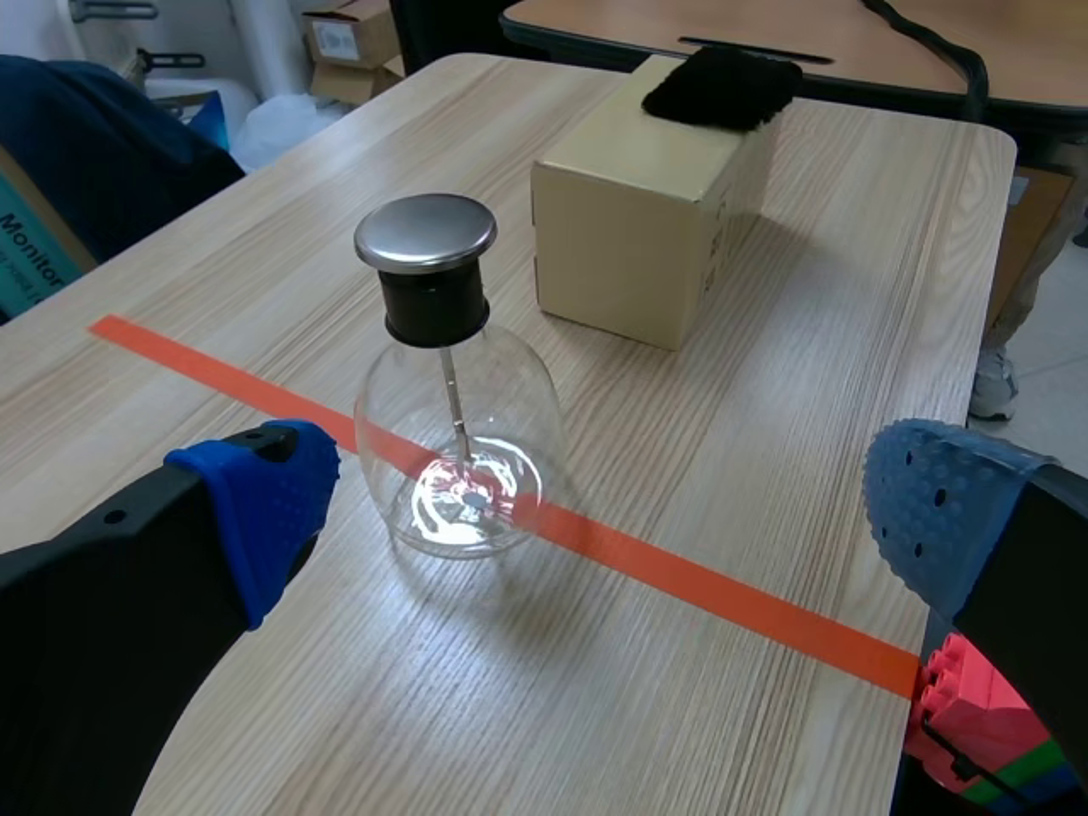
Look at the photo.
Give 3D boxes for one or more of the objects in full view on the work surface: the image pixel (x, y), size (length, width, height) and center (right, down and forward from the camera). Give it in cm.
1. clear glass bottle: [459, 427]; [8.2, 6.0, 15.3]; [-3.7, 0.1, 27.8] cm

